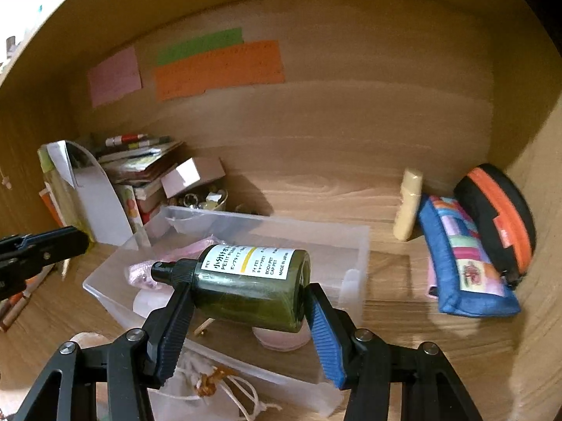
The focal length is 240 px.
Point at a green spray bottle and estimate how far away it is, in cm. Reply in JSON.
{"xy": [251, 287], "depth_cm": 10.1}
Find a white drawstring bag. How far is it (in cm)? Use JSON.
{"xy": [200, 418], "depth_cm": 11.6}
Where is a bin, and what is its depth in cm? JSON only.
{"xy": [352, 251], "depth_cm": 23.0}
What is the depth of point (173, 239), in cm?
32.6
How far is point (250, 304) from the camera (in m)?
0.102
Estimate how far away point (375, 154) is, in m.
0.284
